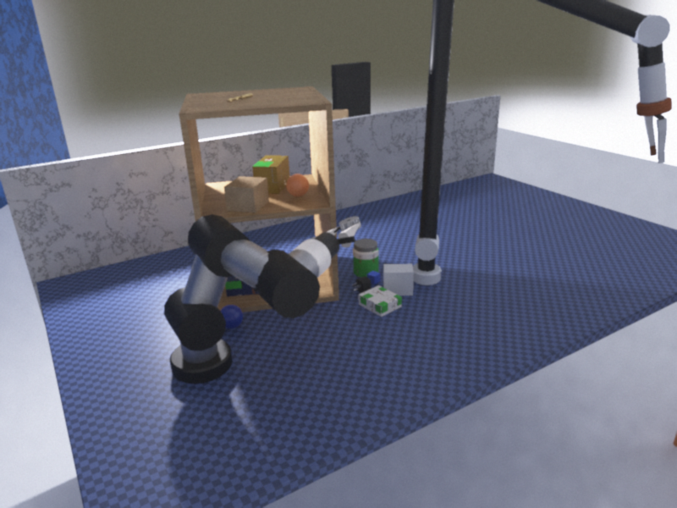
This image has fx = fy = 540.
What's the distance from my viewpoint to the jar seen at column 365, row 256?
(1) 2.30 m (2) 0.94 m (3) 1.47 m

3

What's the distance from my viewpoint to the ball seen at column 297, row 184?
(1) 1.89 m (2) 2.68 m (3) 1.34 m

3

What's the distance from my viewpoint to the box seen at column 380, row 300?
(1) 0.89 m (2) 1.33 m

2

What's the distance from my viewpoint to the spot at column 644, row 411?
(1) 4.98 m (2) 3.19 m (3) 2.05 m

3

